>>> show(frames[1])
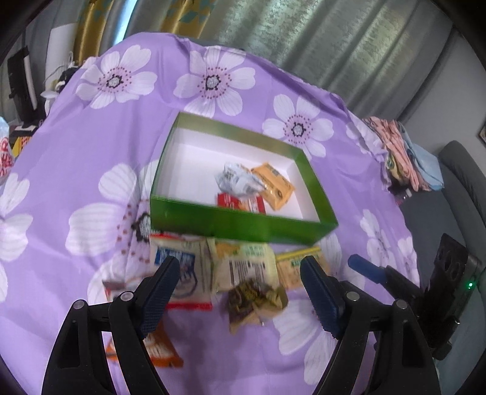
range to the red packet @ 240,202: 27.9 centimeters
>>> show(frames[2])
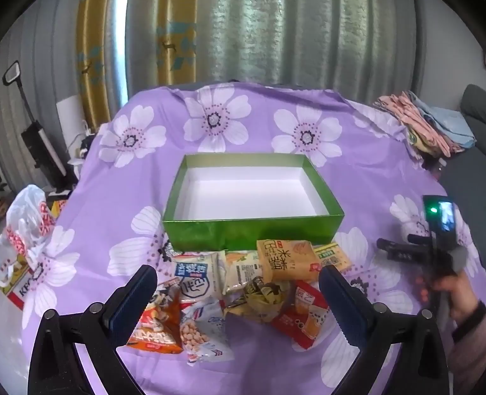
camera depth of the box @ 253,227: 26.0 centimeters
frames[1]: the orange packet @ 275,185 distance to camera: 32.2 centimeters
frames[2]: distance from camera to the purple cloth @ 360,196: 41.2 centimeters
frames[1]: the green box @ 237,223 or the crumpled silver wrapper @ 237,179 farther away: the crumpled silver wrapper
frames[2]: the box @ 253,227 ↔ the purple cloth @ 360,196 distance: 31.6 centimeters
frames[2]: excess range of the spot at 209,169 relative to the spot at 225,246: 13.5 centimeters
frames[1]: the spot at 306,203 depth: 34.5 centimeters
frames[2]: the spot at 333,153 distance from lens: 55.3 centimeters
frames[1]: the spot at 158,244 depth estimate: 19.9 centimeters
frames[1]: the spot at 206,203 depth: 27.8 centimeters
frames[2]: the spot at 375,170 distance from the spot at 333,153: 15.1 centimeters
